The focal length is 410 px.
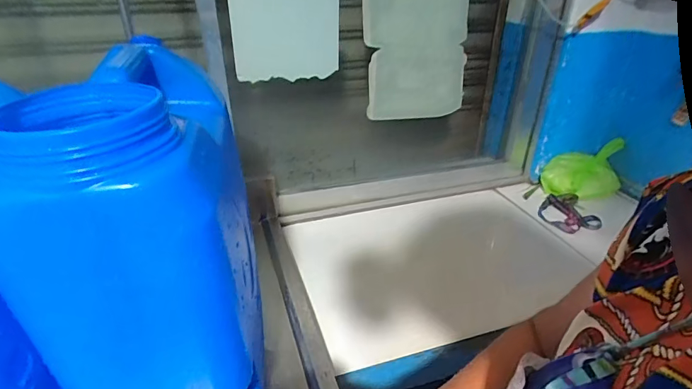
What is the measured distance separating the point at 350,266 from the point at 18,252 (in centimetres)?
61.0

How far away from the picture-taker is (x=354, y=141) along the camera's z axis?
1.07 m

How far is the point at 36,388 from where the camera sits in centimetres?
36.9

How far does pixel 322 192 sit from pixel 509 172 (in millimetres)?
520

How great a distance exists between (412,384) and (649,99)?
928mm

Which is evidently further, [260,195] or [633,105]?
[633,105]

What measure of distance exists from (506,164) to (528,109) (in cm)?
14.9

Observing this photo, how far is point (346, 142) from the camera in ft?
3.48

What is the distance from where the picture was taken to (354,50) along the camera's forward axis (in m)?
1.04

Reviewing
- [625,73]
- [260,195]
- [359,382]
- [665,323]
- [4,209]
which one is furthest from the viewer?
[625,73]

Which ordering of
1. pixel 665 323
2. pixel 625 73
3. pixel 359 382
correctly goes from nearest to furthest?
1. pixel 665 323
2. pixel 359 382
3. pixel 625 73

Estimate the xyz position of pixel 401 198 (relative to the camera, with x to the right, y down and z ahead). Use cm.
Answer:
(13.8, 1.0, 101.2)

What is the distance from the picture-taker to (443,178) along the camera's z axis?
103.9 cm

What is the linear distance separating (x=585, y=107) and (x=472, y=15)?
0.38m

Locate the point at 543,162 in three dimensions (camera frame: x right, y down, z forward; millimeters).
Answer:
(531, -87, 1097)

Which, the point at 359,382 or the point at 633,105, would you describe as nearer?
the point at 359,382

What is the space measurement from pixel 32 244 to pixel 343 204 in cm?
72.5

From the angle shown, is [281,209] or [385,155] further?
[385,155]

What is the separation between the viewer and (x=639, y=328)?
9.43 inches

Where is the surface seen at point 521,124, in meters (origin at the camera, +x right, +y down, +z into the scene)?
(0.452, -0.180, 1.051)

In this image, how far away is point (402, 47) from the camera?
0.82 meters

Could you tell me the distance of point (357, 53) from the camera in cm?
104.6

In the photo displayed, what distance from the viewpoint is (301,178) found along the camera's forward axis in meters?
0.92
